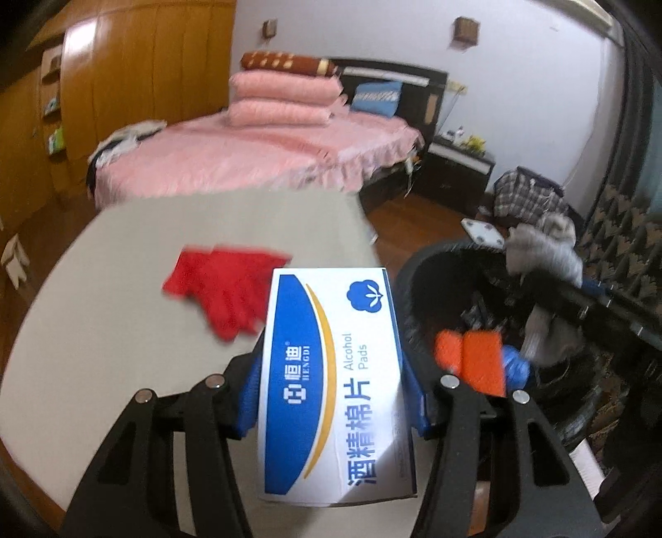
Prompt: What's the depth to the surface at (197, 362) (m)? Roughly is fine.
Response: 0.20

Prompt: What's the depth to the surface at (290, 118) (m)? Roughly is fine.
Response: 1.21

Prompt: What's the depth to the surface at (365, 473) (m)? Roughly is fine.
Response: 0.06

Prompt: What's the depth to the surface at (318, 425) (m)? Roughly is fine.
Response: 0.07

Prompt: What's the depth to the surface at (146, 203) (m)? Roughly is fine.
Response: 0.41

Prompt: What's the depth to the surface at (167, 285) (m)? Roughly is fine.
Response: 0.26

